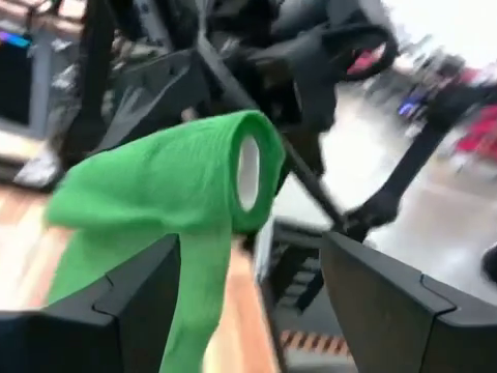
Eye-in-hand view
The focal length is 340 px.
Q: Operator question: how far should I jog the arm left/right and up/down to center on the roll at (x=199, y=203)? Answer in mm. No need to be exact.
A: left 16, up 8
